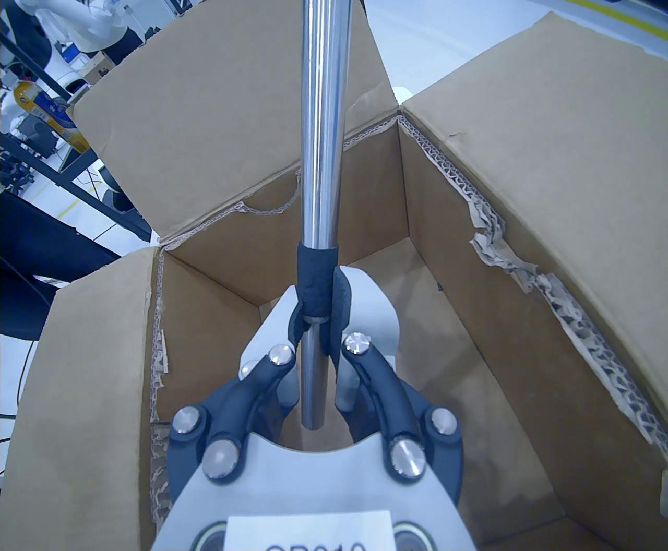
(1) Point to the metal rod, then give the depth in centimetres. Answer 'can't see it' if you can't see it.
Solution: <321, 130>, 7.9cm
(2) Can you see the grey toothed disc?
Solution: No.
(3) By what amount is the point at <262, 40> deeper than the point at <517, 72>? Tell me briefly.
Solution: 2.8cm farther.
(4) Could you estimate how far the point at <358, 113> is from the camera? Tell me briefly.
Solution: It's about 18.3cm away.
